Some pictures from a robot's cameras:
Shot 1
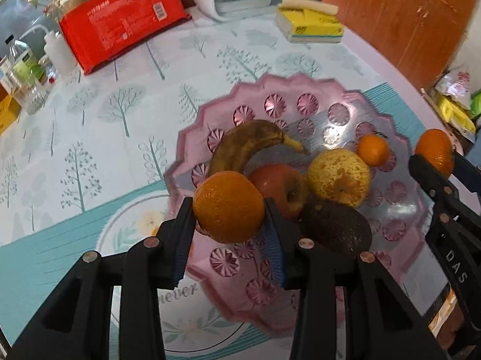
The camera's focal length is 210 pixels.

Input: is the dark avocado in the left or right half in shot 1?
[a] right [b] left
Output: a
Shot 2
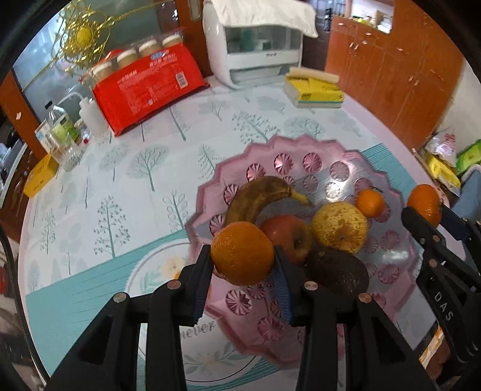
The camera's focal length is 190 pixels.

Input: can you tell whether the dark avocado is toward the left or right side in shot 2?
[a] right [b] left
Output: a
